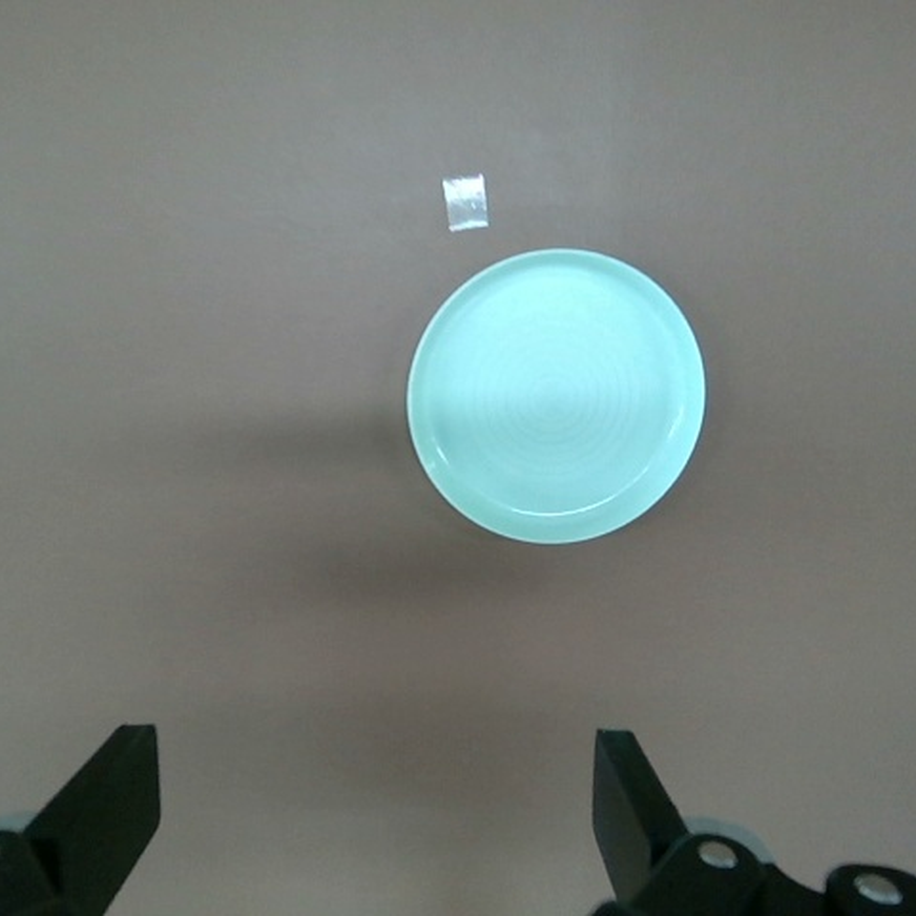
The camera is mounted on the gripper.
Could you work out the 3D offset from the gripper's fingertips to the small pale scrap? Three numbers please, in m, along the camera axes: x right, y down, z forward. 0.034, -0.228, 0.280
